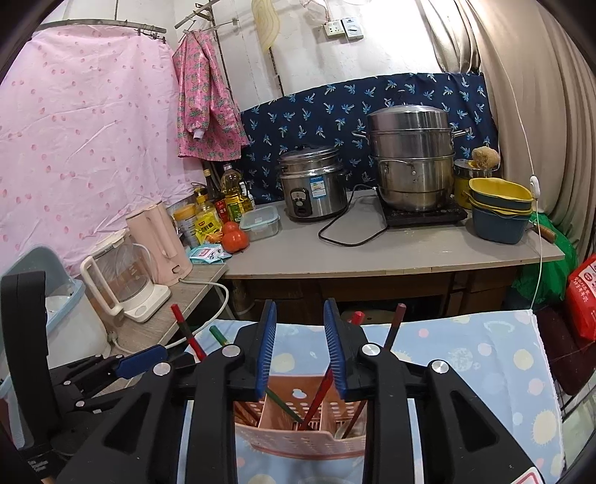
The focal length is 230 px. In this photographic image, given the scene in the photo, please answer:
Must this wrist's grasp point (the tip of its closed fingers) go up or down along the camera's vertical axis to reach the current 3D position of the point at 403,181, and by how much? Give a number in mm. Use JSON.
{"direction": "up", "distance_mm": 238}

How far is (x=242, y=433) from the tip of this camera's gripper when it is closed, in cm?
20.1

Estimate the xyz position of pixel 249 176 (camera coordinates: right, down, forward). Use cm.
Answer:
(-26.4, -39.0, 115.5)

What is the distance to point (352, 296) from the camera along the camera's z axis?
2.305 ft

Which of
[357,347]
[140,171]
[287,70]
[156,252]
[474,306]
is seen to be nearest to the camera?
[357,347]

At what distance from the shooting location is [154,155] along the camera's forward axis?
79.8 centimetres

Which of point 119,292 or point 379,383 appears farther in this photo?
point 119,292

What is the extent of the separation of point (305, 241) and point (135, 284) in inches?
20.74

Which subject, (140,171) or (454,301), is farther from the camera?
(140,171)

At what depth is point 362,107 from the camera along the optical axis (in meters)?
0.811

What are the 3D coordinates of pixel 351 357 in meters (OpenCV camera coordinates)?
(0.019, 0.039, 0.076)

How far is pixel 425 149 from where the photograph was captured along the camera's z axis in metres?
0.533

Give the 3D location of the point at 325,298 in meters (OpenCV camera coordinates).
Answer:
(0.083, 0.158, 0.740)

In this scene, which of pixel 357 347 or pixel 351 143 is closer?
pixel 357 347

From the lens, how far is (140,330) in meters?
0.448

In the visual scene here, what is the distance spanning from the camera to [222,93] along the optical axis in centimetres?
81.5

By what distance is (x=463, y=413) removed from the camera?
4.4cm

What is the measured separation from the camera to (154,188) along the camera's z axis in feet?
2.646

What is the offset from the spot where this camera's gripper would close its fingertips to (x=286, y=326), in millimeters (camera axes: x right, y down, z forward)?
(-29, 125, 343)

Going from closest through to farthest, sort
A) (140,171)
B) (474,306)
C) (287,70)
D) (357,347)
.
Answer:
1. (357,347)
2. (474,306)
3. (140,171)
4. (287,70)

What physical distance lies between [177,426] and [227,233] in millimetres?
815

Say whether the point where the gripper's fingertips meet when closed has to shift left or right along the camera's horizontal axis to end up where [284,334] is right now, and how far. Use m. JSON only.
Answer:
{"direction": "left", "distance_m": 0.032}

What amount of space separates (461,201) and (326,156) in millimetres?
529

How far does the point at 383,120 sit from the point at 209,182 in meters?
0.755

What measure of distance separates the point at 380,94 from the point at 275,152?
561 mm

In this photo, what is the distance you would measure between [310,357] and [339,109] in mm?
927

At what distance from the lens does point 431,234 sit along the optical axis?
600mm
